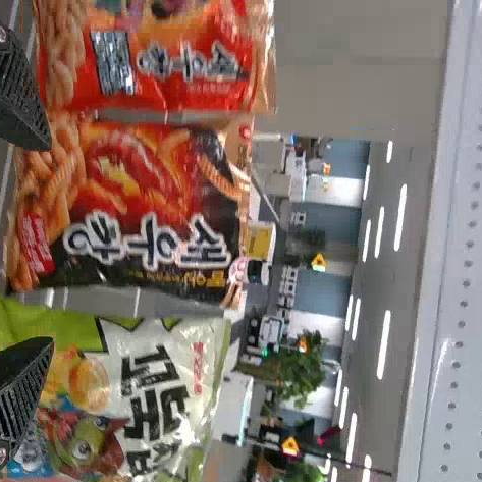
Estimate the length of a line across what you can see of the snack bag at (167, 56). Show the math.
Physical size: about 20.6 cm
Edge pixels: (37, 56), (273, 56)
Size in pixels = 273 - 37 = 236 px
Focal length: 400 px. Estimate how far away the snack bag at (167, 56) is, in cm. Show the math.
Distance = focal length * physical size / size in pixels = 400 * 20.6 / 236 = 34.9 cm
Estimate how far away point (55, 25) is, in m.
0.330
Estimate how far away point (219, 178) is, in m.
0.334
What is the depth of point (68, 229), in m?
0.322
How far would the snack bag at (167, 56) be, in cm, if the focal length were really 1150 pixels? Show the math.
Distance = focal length * physical size / size in pixels = 1150 * 20.6 / 236 = 100.4 cm
